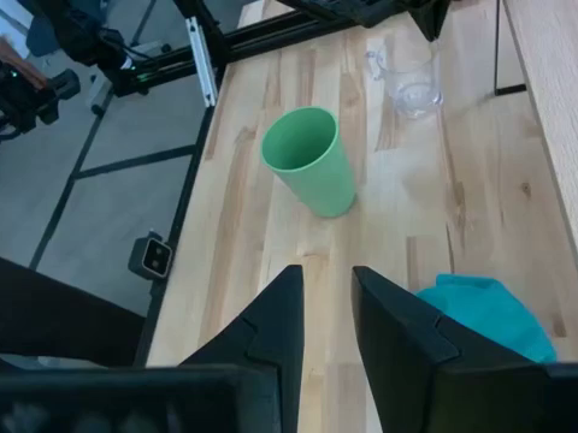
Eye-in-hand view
Moving the green cup over to the teal cloth near (473,300) requires a horizontal shift in the frame to the right.
Vertical direction of the green cup from the teal cloth near (473,300) in the frame: up
